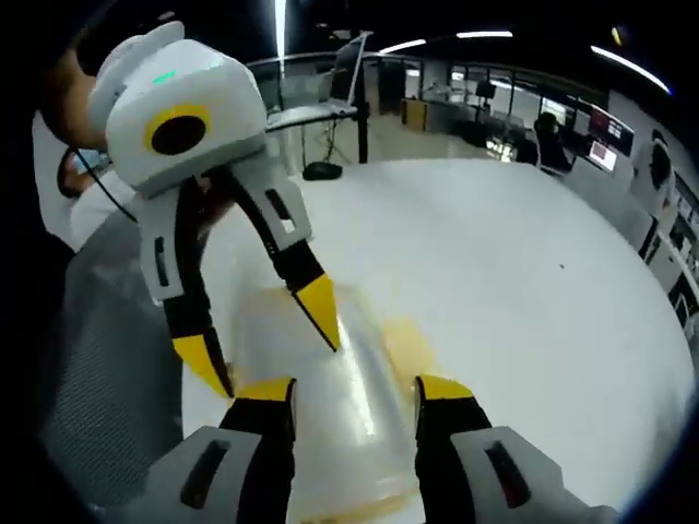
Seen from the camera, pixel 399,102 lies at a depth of 13.5 ft.
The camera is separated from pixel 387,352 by 0.7 ft.
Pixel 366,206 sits 1.4 ft from the camera.
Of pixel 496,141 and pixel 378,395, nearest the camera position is pixel 378,395.
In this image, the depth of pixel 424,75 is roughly 11.7 ft.
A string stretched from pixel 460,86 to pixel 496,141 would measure 4.9 ft.
